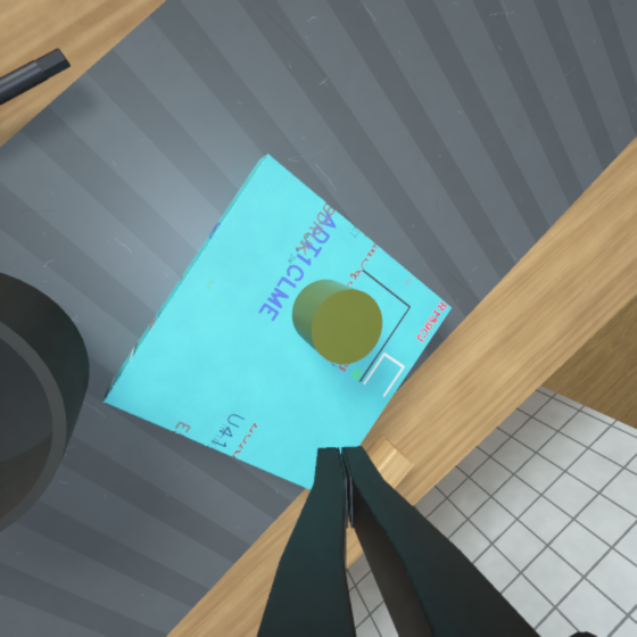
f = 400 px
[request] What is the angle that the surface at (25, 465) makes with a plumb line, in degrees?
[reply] About 2°.
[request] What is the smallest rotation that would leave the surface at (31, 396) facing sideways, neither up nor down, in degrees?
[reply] About 90°.
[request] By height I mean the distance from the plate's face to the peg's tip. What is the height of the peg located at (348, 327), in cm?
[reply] About 3.0 cm.
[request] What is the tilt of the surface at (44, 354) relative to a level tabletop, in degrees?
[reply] About 89°.
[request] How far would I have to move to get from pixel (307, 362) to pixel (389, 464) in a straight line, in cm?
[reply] About 9.1 cm.
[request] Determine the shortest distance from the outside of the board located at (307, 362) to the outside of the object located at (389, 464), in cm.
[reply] About 2.2 cm.
